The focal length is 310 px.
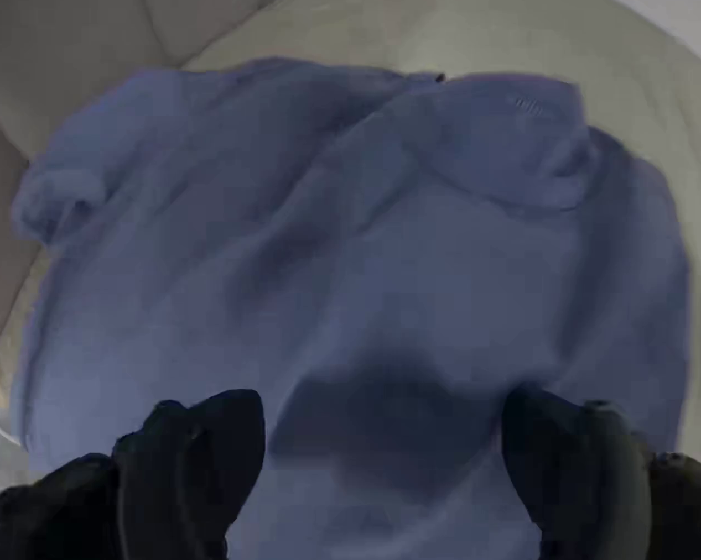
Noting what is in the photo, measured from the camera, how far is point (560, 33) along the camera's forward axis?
235mm

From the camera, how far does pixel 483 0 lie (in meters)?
0.26

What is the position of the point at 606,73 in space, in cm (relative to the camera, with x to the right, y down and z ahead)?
(26.7, -21.8, 20.7)

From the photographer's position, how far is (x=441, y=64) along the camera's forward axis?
20.1cm

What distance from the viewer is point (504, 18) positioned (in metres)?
0.24

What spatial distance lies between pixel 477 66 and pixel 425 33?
0.219ft

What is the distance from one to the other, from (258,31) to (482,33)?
0.22m

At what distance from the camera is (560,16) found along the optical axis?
10.23 inches

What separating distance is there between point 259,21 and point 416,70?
19.5cm

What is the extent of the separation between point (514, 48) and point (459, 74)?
9.5 cm

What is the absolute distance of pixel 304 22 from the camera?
24.0cm

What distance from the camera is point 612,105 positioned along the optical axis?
0.607ft

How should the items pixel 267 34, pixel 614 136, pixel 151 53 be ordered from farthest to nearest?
pixel 267 34, pixel 151 53, pixel 614 136

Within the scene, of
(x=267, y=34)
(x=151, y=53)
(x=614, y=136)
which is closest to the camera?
(x=614, y=136)

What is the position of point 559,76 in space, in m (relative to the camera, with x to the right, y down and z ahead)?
(0.183, -0.181, 0.198)

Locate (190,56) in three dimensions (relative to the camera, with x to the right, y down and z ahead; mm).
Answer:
(-170, -220, 240)

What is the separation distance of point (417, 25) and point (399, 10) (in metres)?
0.04

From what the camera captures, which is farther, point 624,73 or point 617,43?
point 617,43

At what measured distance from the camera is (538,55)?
0.21m

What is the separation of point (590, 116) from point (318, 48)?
0.766ft

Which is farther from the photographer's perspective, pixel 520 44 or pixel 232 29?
pixel 232 29

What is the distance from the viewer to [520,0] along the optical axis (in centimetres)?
27.4
